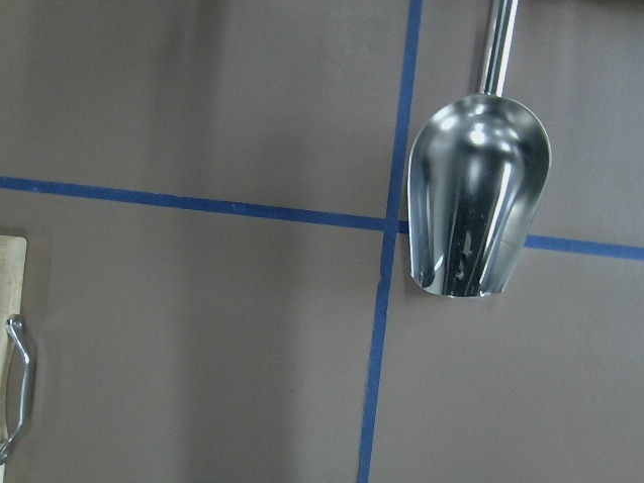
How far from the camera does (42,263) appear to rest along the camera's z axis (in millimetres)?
377

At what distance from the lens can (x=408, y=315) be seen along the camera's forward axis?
14.42 inches

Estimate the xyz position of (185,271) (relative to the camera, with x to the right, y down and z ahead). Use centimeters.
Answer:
(-10.9, 2.4, 37.3)

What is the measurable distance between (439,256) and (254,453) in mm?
212

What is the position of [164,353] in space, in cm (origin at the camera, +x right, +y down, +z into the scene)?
(-12.6, 8.9, 37.3)

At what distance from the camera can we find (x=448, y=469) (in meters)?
0.366

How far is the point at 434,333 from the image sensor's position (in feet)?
1.199

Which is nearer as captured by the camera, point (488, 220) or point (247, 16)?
point (488, 220)

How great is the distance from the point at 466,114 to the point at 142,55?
0.257m

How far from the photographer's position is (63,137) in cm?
37.7

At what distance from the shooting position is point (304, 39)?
1.213 ft

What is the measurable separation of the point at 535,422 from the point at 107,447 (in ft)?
1.112

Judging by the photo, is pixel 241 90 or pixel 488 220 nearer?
pixel 488 220

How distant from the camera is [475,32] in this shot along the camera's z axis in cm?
36.5

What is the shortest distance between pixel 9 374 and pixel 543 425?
424 mm

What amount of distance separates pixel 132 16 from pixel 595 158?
38.3 cm

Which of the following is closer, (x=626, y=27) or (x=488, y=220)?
(x=488, y=220)

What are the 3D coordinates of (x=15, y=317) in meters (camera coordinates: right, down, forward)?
(-0.241, 0.060, 0.369)

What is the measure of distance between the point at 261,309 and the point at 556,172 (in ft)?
0.835

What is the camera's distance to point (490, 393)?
0.364m

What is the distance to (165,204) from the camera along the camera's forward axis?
0.373 metres
